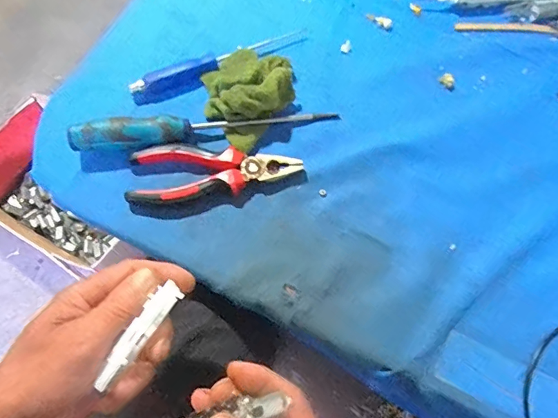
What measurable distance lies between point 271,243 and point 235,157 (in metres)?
0.086

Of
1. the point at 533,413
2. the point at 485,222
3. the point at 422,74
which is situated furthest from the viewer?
the point at 422,74

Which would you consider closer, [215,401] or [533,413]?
[215,401]

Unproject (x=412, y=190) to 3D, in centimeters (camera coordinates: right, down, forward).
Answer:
(12.5, -1.8, 41.0)

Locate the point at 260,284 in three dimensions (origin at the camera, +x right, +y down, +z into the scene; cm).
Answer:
(-1.6, 6.4, 37.3)

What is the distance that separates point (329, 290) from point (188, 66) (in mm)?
258

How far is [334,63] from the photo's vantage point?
46.3 centimetres

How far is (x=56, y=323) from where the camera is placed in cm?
27.5

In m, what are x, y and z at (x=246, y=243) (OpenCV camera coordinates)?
(-0.029, 0.031, 0.388)

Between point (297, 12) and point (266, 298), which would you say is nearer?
point (266, 298)

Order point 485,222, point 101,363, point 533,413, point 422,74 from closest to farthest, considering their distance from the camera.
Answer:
1. point 101,363
2. point 533,413
3. point 485,222
4. point 422,74

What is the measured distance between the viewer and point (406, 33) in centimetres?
47.6

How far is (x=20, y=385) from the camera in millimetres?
257

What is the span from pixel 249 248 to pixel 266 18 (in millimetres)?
265

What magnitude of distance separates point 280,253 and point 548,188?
0.260 metres

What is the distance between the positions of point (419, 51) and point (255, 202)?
244mm

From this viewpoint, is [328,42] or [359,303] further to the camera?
[328,42]

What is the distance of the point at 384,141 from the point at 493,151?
0.353 feet

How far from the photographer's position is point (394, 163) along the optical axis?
0.420 metres

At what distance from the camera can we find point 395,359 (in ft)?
1.150

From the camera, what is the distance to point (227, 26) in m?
0.485

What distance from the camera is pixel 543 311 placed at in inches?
14.42

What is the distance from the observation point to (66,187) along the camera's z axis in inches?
16.17
